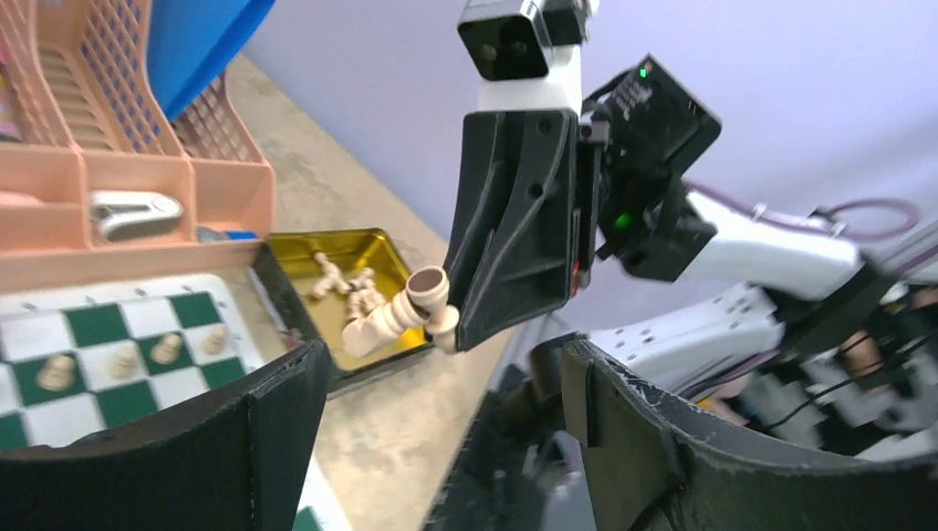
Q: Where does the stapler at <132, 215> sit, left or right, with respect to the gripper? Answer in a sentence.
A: To bring the tool in line with the stapler at <132, 215>, nudge it left.
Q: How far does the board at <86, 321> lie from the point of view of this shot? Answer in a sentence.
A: The board at <86, 321> has a depth from the camera of 0.369 m.
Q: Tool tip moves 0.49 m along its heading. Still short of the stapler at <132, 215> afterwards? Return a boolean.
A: false
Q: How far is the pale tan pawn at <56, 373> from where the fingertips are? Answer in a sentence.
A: The pale tan pawn at <56, 373> is located 0.330 m from the end effector's fingertips.
